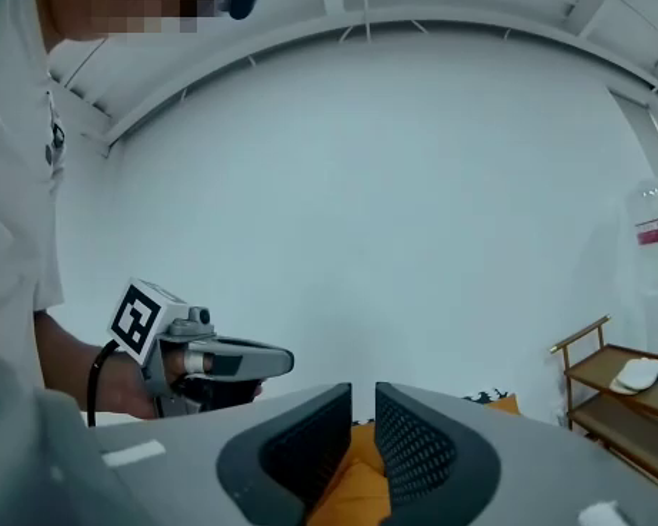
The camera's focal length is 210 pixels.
Measured from the camera, pixel (460, 191) is 30 inches away.
distance from pixel (391, 191) to pixel (343, 374) is roughly 30 inches
Pixel (259, 146) lies at a distance from pixel (273, 244) of about 21 inches.
Ranking pixel (259, 146) and pixel (427, 107) by depth, the farther comes out as pixel (259, 146).
The range from the camera to pixel (327, 280) is 33 inches.
In camera coordinates, pixel (391, 191) has a depth of 33 inches.
The actual distance between pixel (460, 191) and pixel (327, 280) is close to 26 inches.
Comparing pixel (343, 374) with pixel (273, 244), the object at greater depth is pixel (273, 244).
